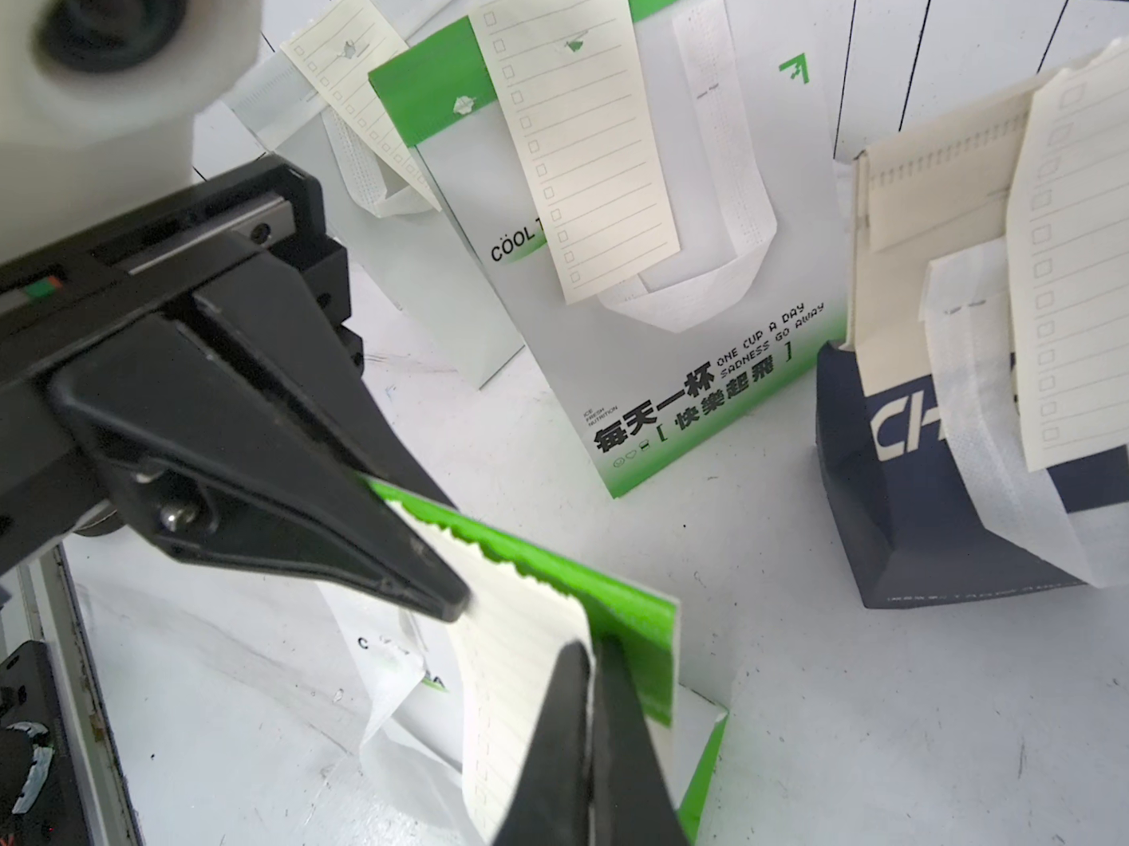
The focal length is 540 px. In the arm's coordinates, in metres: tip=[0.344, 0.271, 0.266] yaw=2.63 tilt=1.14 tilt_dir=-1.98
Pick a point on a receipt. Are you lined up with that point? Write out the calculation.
Receipt: at (506, 634)
Going straight down, the gripper lands at: (691, 770)
Gap right in the picture ≈ -0.018 m
Gap up in the picture ≈ 0.008 m
Picture right, in the arm's axes = (cos(yaw), sin(yaw)) = (cos(2.63), sin(2.63)) = (-0.872, 0.490)
Picture up, in the arm's axes = (-sin(yaw), cos(yaw)) = (-0.490, -0.872)
Move = gap right × picture right + gap up × picture up = -0.018 × (-0.872, 0.490) + 0.008 × (-0.490, -0.872) = (0.012, -0.016) m
New position = tip + move = (0.344, 0.271) + (0.012, -0.016) = (0.356, 0.255) m
Distance to move = √(0.012² + (-0.016)²) = 0.02000 m
Lined up (within 0.02 m)? 0.02000 ≥ 0.02, so no
